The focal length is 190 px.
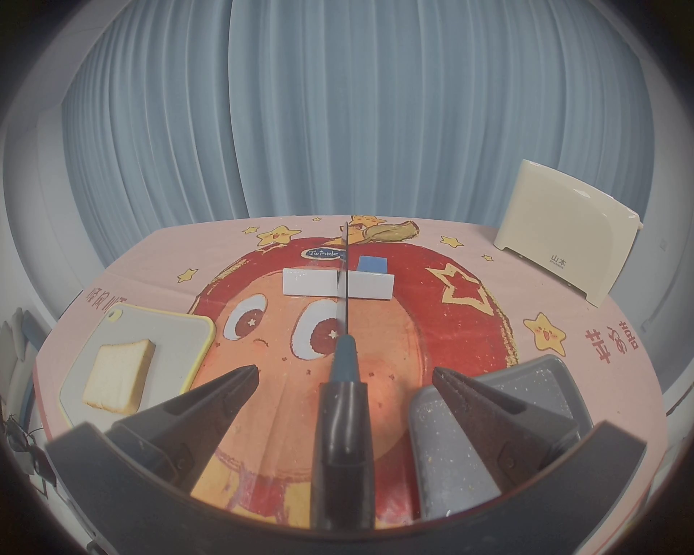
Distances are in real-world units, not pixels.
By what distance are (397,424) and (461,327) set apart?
105mm

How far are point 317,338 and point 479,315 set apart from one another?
0.162m

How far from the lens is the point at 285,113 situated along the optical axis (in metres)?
0.612

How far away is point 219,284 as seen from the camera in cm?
21.5

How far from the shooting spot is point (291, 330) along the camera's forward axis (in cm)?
16.2

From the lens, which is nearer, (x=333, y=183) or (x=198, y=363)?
(x=198, y=363)

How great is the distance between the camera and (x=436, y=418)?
0.318 feet

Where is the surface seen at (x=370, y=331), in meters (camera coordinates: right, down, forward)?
(0.020, 0.047, 0.160)

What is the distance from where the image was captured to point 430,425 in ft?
0.307

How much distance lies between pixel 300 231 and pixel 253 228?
0.113 metres

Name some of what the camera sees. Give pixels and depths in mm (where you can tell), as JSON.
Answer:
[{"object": "white holder", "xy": [369, 284], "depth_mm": 184}, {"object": "grey speckled plate", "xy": [444, 463]}, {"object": "knife handle", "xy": [344, 405]}]

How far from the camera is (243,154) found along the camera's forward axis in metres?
0.693

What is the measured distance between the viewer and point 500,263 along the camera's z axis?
0.775ft

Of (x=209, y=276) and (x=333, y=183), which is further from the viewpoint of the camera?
(x=333, y=183)

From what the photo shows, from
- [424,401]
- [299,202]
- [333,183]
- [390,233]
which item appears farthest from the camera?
[299,202]

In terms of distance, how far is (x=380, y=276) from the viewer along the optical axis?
0.594 ft

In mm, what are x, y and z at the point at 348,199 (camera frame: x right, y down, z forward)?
(8, -362, 834)

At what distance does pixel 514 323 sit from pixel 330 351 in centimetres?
18.8
